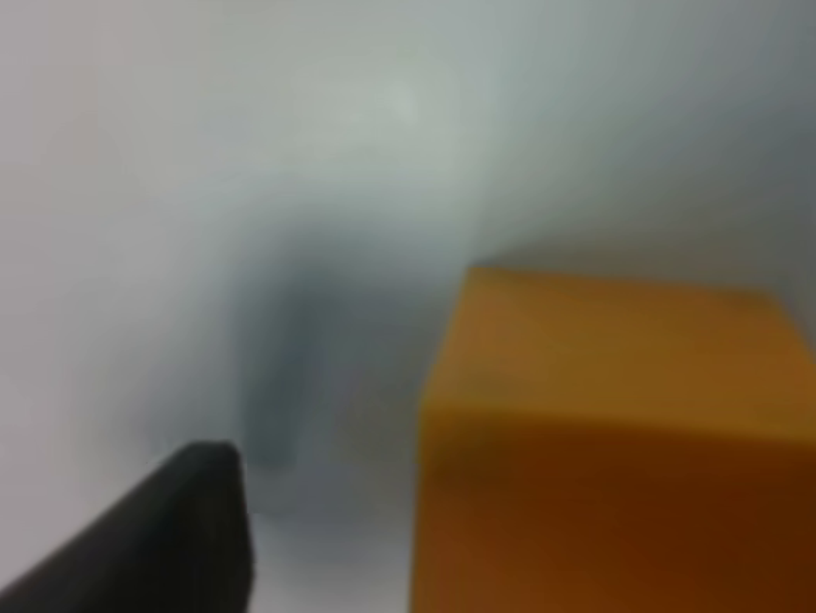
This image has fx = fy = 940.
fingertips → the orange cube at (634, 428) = 3.6cm
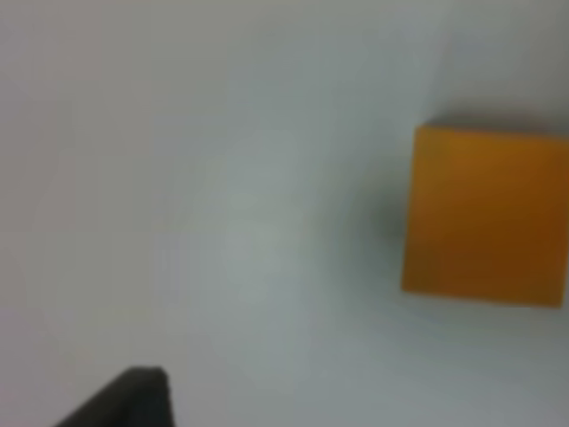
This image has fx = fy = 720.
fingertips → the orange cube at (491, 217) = 6.6cm
